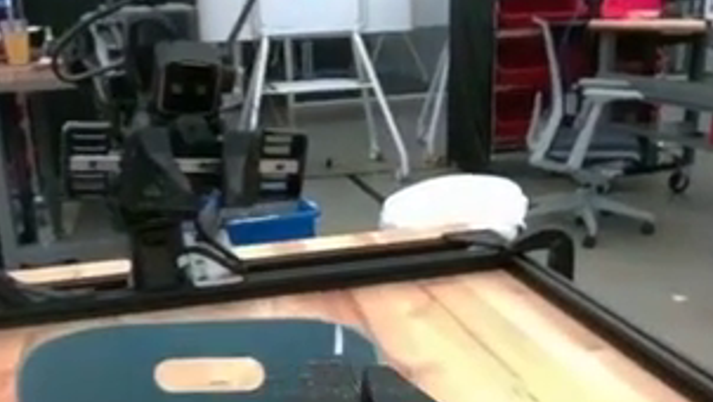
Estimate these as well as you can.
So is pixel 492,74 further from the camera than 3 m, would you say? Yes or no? Yes.
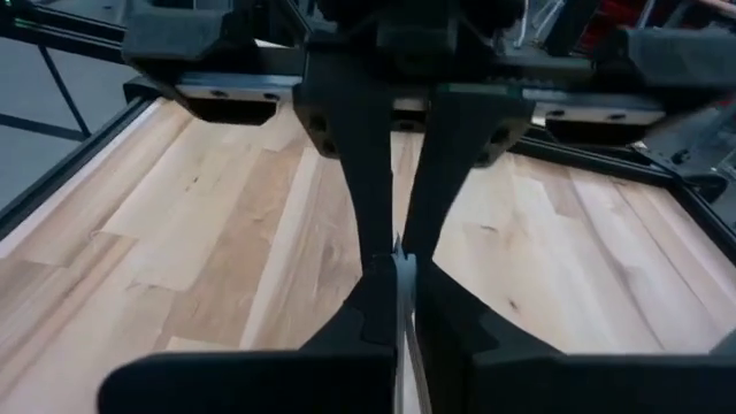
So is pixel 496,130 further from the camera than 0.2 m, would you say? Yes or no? No.
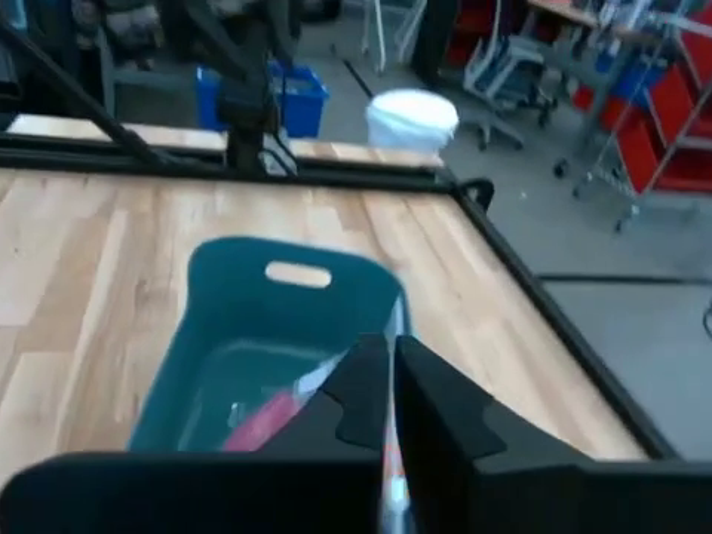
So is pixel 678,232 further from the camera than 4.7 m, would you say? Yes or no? No.
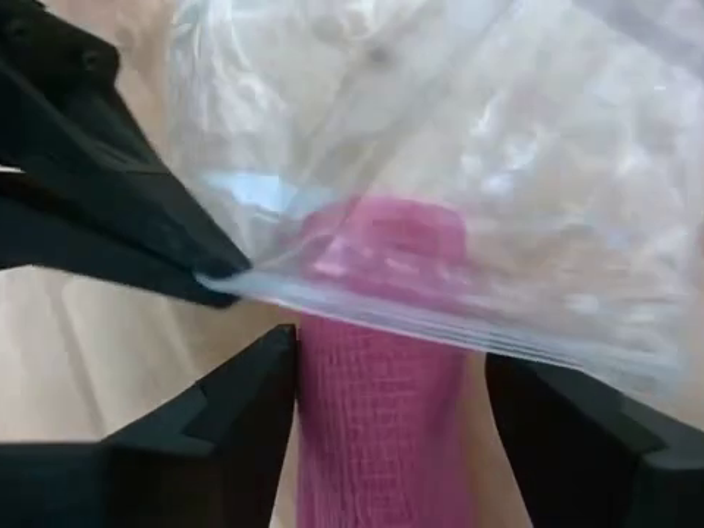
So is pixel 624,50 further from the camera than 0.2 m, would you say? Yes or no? No.
